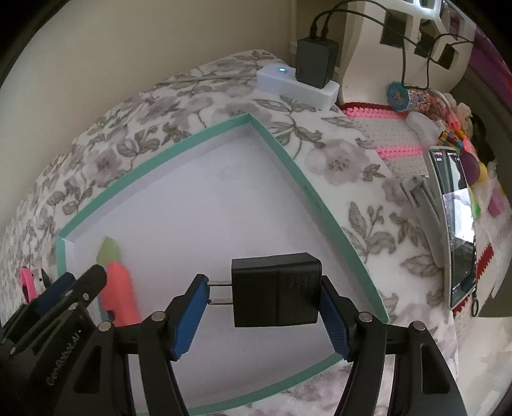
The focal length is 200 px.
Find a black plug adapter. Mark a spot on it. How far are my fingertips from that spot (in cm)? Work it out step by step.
Where the fingertips would meet: pixel (261, 279), depth: about 12.9 cm
Black plug adapter: pixel (276, 291), depth: about 10.2 cm
Ahead = object depth - fingertip depth = 10.2 - 12.9 = -2.7 cm
Right of the fingertips: about 0.8 cm
Down from the fingertips: about -0.1 cm
Distance = sqrt(ahead^2 + right^2 + down^2) = sqrt((-2.7)^2 + 0.8^2 + (-0.1)^2) = 2.8 cm
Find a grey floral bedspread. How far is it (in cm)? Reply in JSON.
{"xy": [360, 191], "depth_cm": 17.9}
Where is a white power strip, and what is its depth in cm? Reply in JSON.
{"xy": [274, 78], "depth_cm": 21.8}
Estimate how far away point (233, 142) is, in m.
0.204
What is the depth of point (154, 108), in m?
0.256
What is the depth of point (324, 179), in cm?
18.6
